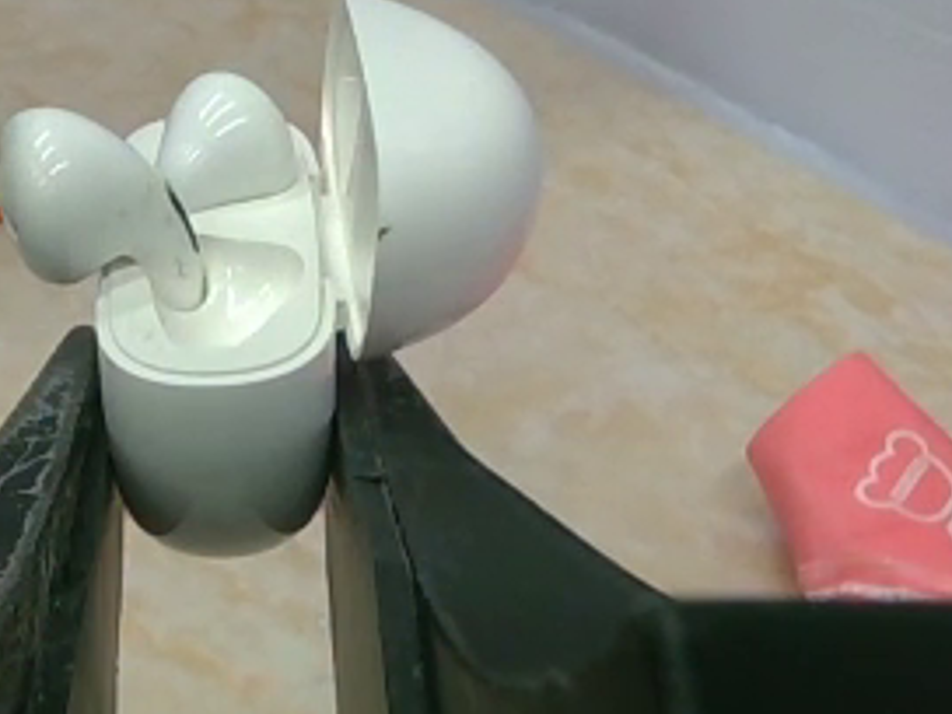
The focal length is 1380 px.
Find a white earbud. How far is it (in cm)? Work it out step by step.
Pixel: (85, 197)
Edges: (87, 278), (119, 138)
Size in pixels = sqrt((119 - 87)^2 + (278 - 138)^2) = 144 px
True size ≈ 1.2 cm
Distance from the camera = focal length * true size / size in pixels = 1380 * 1.2 / 144 = 11.5 cm
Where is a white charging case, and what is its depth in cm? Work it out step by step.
Pixel: (404, 218)
Edges: (127, 496), (487, 53)
Size in pixels = sqrt((487 - 127)^2 + (496 - 53)^2) = 571 px
True size ≈ 4.9 cm
Distance from the camera = focal length * true size / size in pixels = 1380 * 4.9 / 571 = 11.8 cm
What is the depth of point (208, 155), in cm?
13.1
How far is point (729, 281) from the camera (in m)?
0.603
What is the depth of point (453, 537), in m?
0.090
